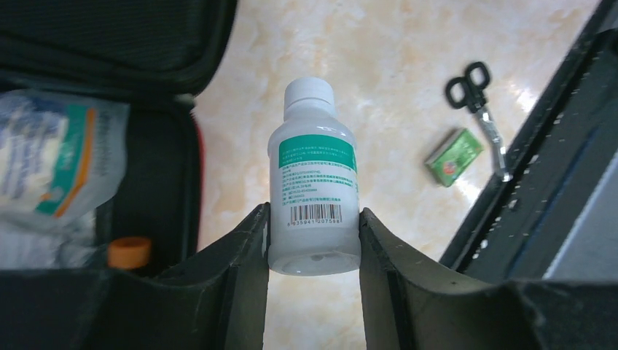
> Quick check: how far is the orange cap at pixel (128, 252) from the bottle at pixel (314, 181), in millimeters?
Approximately 180 mm.
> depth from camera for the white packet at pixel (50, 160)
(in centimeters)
Approximately 21.5 cm.
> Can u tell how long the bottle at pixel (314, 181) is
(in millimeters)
Approximately 102 mm.
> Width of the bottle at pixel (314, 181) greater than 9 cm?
No.
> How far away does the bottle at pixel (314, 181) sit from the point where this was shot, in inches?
Approximately 5.2 in.
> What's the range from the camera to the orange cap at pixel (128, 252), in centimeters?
Approximately 23.3 cm.
